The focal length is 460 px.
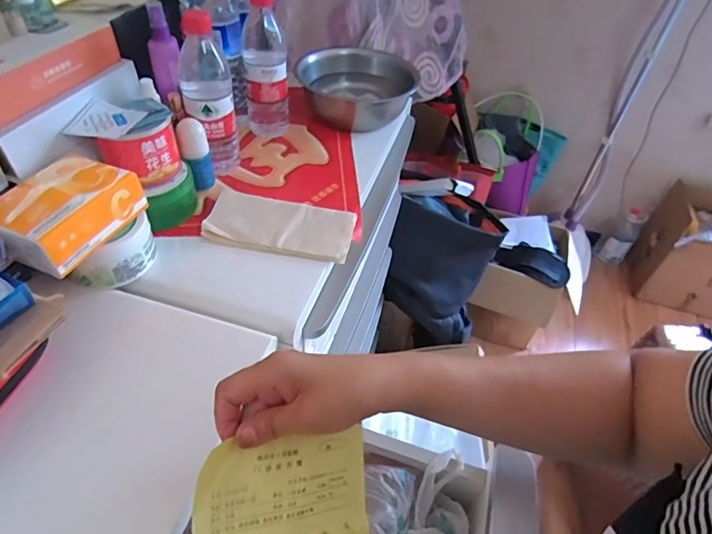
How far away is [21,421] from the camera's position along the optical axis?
39.8cm

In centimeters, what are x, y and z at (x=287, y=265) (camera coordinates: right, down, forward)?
(-8.1, -0.1, 54.0)

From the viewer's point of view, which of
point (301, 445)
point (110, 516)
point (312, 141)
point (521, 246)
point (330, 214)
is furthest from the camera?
point (521, 246)

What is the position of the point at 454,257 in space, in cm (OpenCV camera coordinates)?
(24.9, -2.3, 115.2)

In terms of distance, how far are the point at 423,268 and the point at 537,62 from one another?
0.958m

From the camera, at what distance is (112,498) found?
0.399 m

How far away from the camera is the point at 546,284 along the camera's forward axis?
4.588 ft

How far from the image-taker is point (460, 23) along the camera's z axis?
3.420 feet

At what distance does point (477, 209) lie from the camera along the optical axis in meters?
1.258

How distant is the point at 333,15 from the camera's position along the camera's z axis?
763mm

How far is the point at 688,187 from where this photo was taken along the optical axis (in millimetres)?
1669

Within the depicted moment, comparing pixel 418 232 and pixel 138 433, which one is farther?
pixel 418 232

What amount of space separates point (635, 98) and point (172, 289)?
62.28 inches

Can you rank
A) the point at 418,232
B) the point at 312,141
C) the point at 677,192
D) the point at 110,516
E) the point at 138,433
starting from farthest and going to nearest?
the point at 677,192, the point at 418,232, the point at 312,141, the point at 138,433, the point at 110,516

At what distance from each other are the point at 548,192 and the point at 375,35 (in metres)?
1.267

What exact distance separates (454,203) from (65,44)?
994mm

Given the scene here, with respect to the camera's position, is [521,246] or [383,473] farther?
[521,246]

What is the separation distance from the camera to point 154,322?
475 millimetres

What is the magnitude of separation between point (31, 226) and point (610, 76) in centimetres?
170.8

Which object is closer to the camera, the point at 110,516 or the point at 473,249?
the point at 110,516

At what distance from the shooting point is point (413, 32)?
0.957 meters

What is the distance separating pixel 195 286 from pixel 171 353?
79mm

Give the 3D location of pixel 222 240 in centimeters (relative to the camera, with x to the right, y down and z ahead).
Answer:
(-16.0, -3.2, 55.1)
